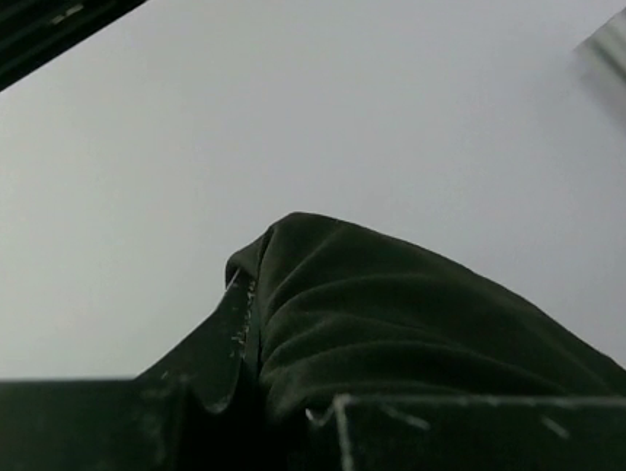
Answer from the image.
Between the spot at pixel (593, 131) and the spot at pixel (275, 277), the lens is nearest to the spot at pixel (275, 277).
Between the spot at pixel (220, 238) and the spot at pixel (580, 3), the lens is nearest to the spot at pixel (220, 238).
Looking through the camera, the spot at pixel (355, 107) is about 374 millimeters away.
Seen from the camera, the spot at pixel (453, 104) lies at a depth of 383 millimeters.
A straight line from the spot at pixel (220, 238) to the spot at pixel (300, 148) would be 78 millimeters long.
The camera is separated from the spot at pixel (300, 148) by 364 millimeters.
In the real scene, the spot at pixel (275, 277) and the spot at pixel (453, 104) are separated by 291 millimeters, point to point.
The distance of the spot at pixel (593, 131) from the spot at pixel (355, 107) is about 162 millimeters.
